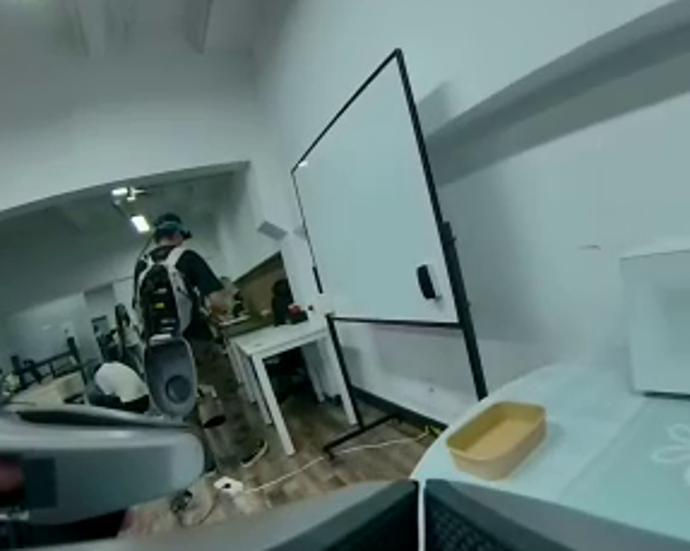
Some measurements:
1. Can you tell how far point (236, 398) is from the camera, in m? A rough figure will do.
It's about 2.84 meters away.
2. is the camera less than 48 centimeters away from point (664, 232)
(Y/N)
N.
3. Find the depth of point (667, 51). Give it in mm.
Maybe 580 millimeters.
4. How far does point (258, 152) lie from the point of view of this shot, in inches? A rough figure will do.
114 inches.
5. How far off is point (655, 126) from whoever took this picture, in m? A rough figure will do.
It's 0.66 meters away.
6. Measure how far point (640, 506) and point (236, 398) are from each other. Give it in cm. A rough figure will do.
Close to 292 centimeters.
